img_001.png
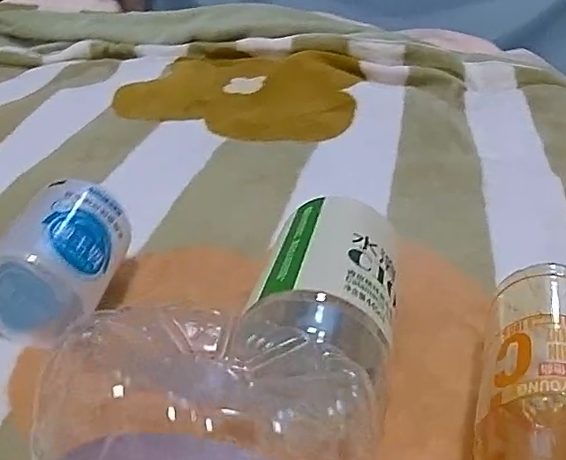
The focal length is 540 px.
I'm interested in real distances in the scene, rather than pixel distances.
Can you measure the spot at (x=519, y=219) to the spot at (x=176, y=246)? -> 23.7 cm
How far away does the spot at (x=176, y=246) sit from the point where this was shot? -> 32.0 cm
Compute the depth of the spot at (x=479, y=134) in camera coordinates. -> 48.1 cm
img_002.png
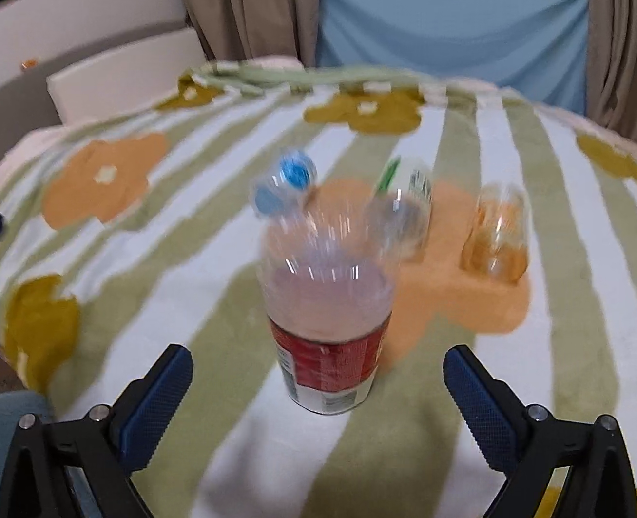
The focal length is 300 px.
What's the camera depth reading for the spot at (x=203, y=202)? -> 38.3 cm
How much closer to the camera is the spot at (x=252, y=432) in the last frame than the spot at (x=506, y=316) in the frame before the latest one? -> 4.2 cm
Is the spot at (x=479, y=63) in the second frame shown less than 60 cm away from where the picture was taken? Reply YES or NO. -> NO
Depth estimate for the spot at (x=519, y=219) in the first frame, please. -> 36.4 cm
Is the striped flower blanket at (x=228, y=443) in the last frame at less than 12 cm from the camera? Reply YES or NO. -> NO
